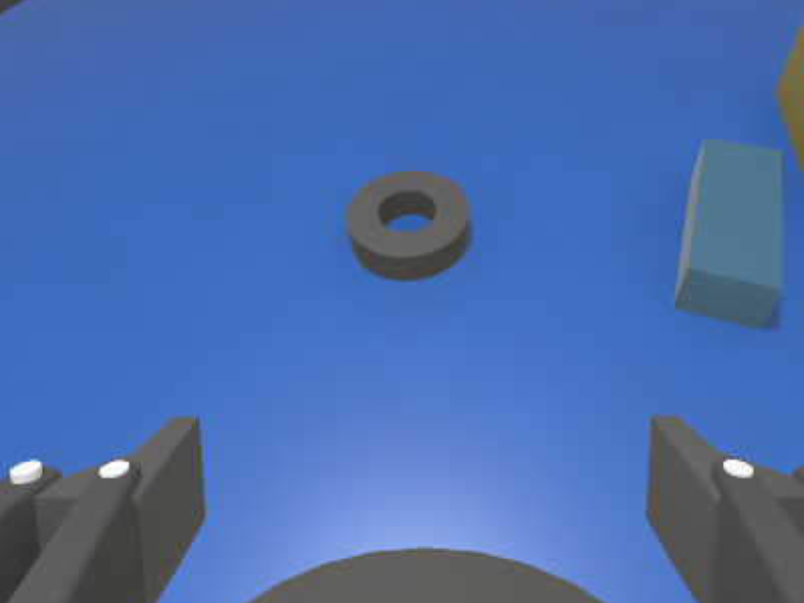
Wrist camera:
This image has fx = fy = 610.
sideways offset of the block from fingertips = 14.5 cm to the right
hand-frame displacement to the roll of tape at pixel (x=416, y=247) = 0.4 cm to the left, 1.0 cm up, 18.7 cm forward
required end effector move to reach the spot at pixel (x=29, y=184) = 25.9 cm to the left, 3.3 cm up, 27.9 cm forward
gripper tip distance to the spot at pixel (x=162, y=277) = 25.1 cm
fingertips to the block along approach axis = 16.5 cm
